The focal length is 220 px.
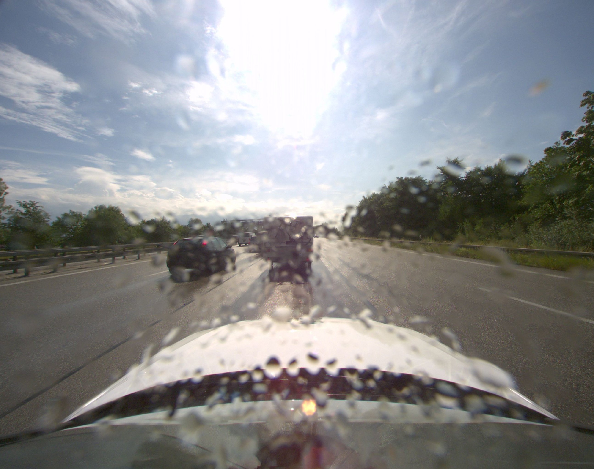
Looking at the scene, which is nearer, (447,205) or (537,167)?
(537,167)

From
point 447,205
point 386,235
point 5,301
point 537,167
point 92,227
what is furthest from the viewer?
point 92,227

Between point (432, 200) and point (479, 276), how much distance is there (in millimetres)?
20600

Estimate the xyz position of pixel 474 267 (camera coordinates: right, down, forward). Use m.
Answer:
(7.61, 1.48, 9.74)

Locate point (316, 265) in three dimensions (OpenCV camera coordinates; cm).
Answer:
(67, 135, 943)

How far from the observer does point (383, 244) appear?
93.1 ft

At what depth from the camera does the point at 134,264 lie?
12.2 meters

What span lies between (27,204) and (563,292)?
63346mm

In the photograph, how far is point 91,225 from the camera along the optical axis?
3921cm

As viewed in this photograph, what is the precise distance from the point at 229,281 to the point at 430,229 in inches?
871

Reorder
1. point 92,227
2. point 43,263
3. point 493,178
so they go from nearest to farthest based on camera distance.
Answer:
point 43,263 < point 493,178 < point 92,227

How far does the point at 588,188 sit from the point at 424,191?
657 inches

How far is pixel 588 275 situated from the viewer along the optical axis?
758cm

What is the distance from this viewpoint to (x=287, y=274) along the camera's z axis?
874cm

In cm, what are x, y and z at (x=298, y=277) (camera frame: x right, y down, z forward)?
(-9, 156, 797)

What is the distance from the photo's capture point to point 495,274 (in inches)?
309

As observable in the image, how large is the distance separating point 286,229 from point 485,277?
281 inches

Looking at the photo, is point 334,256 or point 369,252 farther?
point 369,252

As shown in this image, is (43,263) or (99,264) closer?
(43,263)

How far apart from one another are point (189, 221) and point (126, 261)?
7079 centimetres

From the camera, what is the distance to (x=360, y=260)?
12738 mm

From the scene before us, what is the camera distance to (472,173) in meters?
25.6

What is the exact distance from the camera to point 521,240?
13.8m
